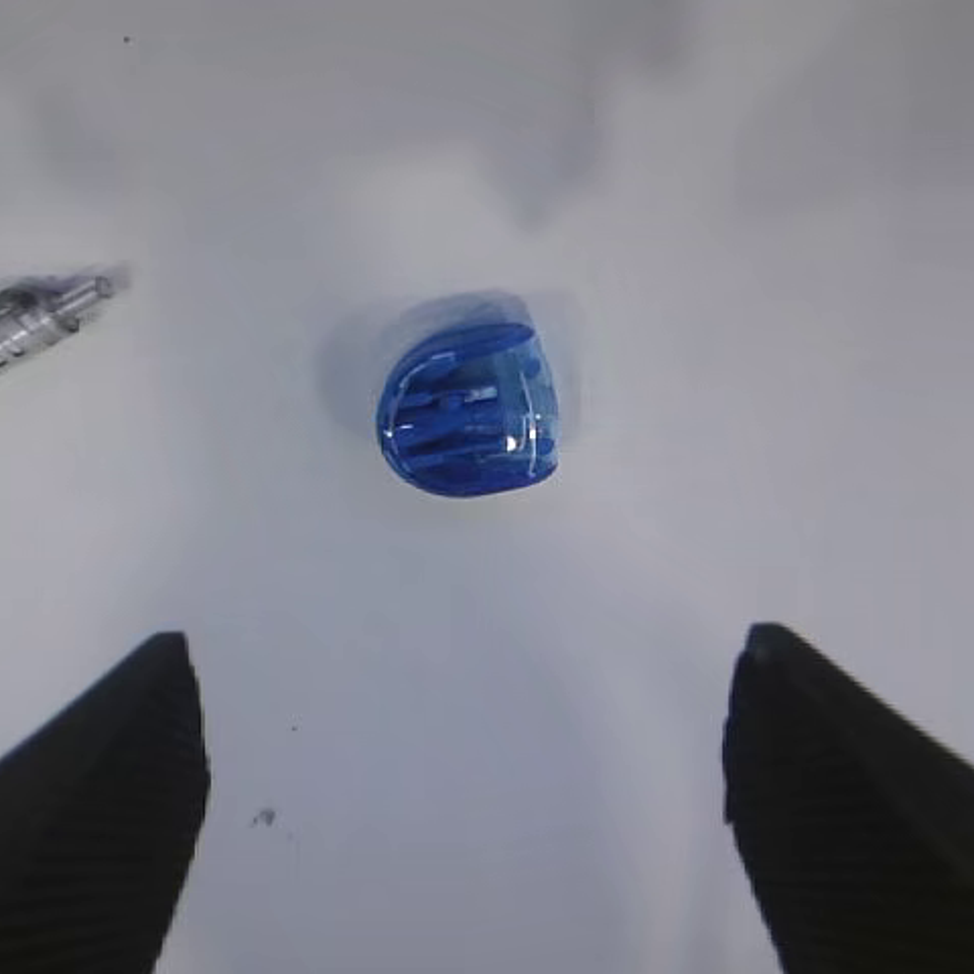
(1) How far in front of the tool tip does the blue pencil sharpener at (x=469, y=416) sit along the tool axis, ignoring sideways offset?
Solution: 0.105 meters
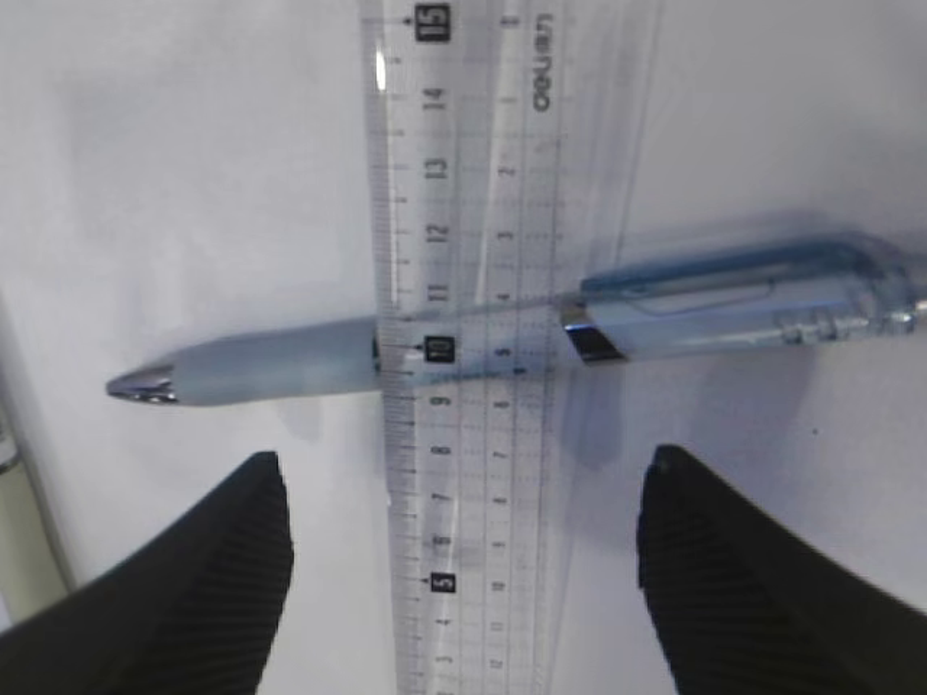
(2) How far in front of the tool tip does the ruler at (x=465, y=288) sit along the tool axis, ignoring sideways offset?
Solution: 0.012 meters
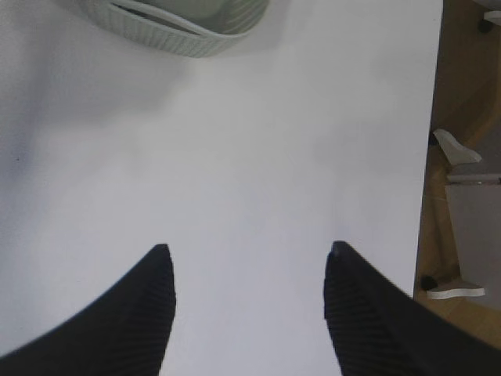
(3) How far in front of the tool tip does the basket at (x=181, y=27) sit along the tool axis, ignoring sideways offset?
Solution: 0.200 meters
